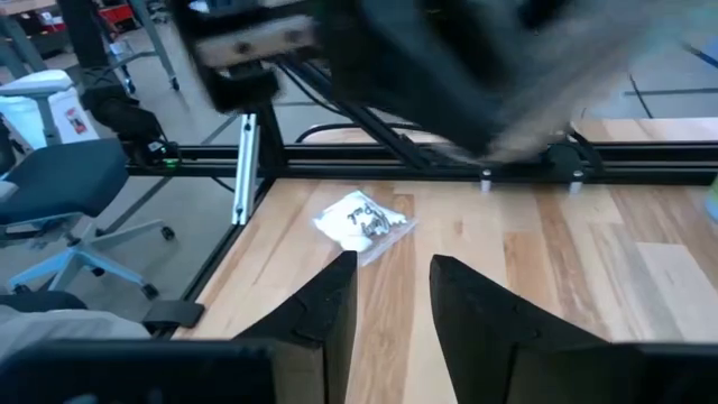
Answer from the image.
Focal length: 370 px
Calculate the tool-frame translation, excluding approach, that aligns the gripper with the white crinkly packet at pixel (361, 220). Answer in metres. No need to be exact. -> 0.01 m to the left; 0.11 m down
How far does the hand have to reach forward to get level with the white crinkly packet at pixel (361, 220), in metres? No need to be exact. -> 0.30 m
